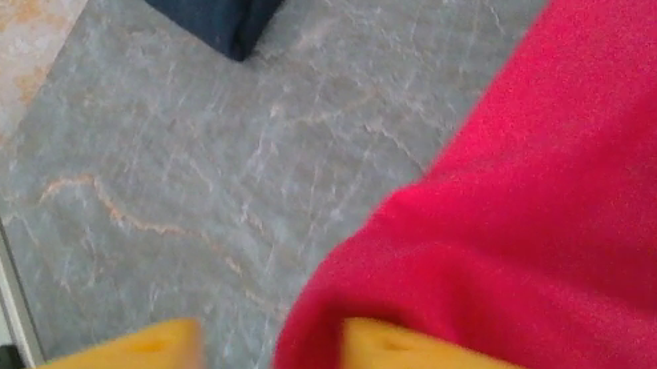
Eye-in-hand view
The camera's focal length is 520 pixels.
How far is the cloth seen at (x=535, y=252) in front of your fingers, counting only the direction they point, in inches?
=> roughly 2.3in
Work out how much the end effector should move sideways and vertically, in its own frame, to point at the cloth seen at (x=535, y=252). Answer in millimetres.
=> right 80mm, then down 25mm
